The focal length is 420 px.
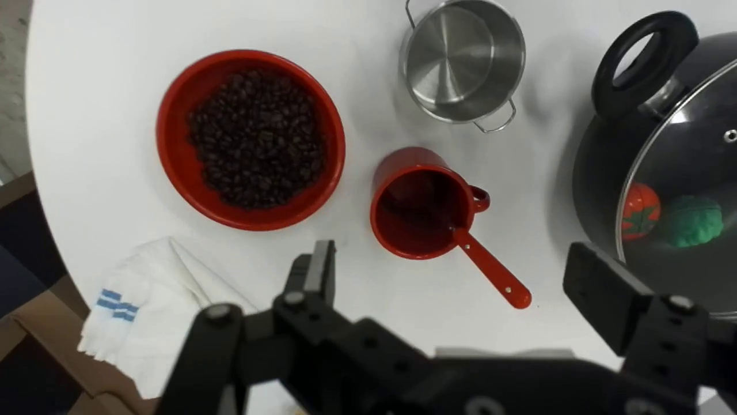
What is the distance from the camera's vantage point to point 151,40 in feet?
1.250

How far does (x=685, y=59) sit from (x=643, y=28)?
8.0 centimetres

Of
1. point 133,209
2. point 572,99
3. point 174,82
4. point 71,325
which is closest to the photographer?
point 174,82

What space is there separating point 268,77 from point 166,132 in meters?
0.099

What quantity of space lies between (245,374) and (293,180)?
31.3cm

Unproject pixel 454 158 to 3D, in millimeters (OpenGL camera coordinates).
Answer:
(88, 50, -431)

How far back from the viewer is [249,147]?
0.395m

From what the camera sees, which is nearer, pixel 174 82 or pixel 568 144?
pixel 174 82

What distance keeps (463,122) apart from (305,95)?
14.0cm

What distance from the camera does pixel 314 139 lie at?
1.301ft

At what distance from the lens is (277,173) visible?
409 mm

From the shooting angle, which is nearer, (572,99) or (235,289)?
(572,99)

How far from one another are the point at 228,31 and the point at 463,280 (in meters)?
0.358

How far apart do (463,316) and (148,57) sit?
17.14 inches

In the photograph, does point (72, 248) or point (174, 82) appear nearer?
point (174, 82)

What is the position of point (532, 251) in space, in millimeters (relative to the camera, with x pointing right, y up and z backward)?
(186, -49, -478)

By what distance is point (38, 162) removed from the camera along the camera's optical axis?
0.424m

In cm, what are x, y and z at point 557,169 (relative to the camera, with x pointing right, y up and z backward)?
(19.6, 3.9, -43.9)

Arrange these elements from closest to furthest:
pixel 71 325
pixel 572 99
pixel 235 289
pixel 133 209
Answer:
pixel 572 99 < pixel 133 209 < pixel 235 289 < pixel 71 325

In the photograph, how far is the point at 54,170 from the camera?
1.402ft

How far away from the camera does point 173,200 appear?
1.452ft

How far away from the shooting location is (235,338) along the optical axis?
0.330 ft

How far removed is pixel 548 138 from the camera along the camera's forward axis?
16.74 inches
